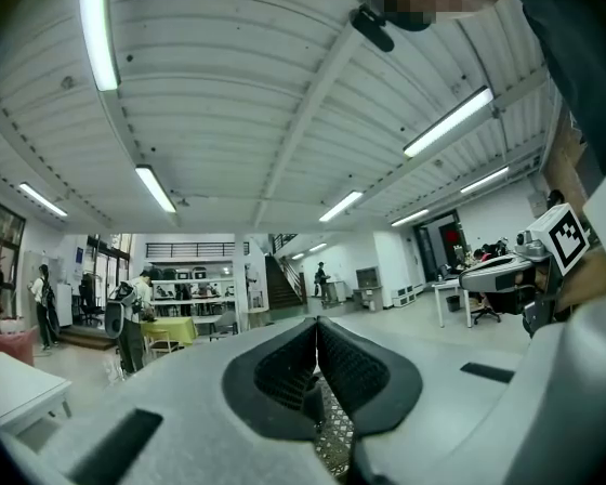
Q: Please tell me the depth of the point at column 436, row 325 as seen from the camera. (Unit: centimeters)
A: Close to 223.0 cm.
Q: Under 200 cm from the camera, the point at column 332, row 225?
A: No
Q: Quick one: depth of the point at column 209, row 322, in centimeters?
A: Maybe 270.8 cm.
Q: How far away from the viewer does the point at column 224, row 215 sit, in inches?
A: It's 145.0 in away.
